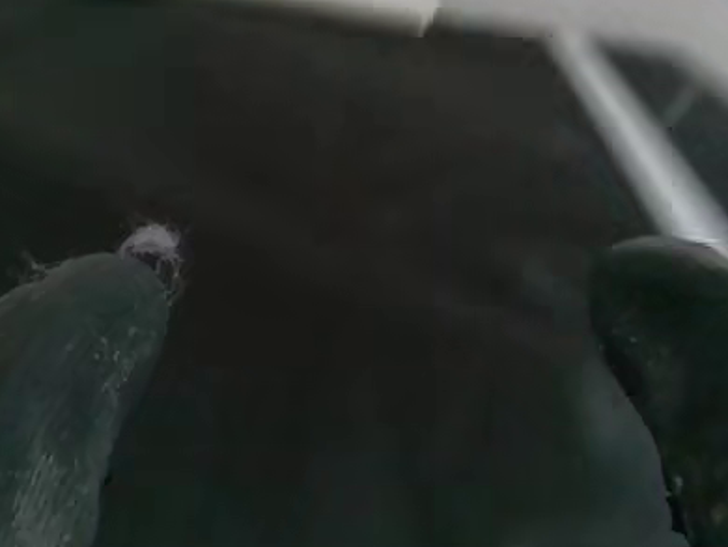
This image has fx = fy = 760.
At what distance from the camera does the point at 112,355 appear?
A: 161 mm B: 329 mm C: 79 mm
C: 79 mm
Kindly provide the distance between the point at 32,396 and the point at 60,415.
3 mm.
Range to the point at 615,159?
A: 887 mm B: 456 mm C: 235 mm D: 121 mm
B: 456 mm
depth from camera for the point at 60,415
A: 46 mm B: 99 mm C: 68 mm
C: 68 mm
